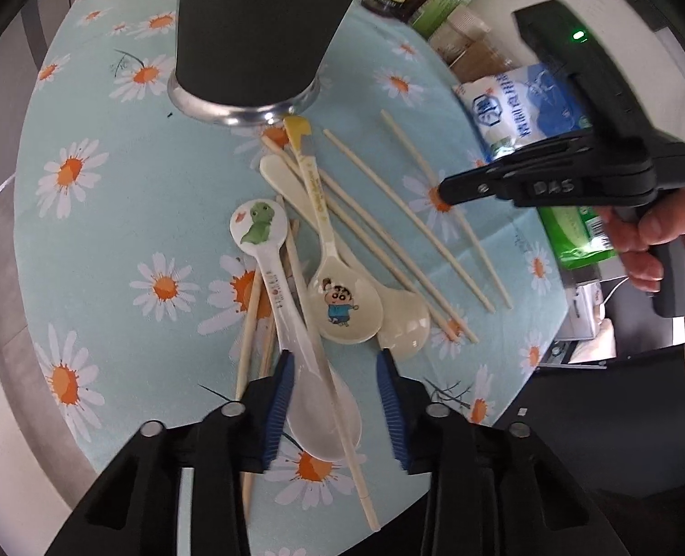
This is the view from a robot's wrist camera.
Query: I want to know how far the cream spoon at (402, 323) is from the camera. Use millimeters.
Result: About 166 mm
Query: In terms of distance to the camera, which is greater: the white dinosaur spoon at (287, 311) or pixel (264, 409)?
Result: The white dinosaur spoon at (287, 311)
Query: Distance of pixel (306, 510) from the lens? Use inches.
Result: About 5.1 in
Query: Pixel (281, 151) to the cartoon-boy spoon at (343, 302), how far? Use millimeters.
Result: About 104 mm
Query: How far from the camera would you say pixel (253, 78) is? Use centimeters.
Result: About 13.1 cm
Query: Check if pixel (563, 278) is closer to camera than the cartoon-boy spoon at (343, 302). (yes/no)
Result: No
